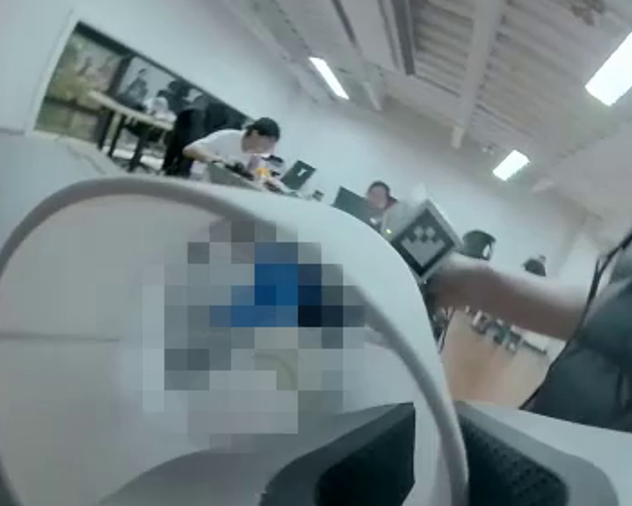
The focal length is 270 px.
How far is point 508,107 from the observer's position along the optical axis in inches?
105.45

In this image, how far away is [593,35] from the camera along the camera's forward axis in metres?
1.003

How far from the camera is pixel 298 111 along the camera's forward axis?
18.018 feet

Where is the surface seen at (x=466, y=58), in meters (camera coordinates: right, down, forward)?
(1.515, -2.278, 2.397)

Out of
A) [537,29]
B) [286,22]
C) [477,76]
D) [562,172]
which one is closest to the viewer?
[537,29]

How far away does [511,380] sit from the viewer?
7.750 ft

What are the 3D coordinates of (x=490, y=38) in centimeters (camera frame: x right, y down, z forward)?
(136.7, -199.1, 173.6)

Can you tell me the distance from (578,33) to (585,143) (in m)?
1.682

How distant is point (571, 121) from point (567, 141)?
48.7 cm

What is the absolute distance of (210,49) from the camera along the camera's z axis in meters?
3.712

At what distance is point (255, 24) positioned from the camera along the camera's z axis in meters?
3.405

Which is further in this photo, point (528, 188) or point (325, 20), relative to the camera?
point (528, 188)

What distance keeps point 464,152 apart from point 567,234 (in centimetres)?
255.9

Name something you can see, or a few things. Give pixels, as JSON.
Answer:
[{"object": "shade", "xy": [51, 279]}]

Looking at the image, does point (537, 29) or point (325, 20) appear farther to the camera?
point (325, 20)

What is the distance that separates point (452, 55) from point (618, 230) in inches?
160.94

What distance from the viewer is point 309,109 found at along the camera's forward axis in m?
5.404

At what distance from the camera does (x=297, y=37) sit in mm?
3983
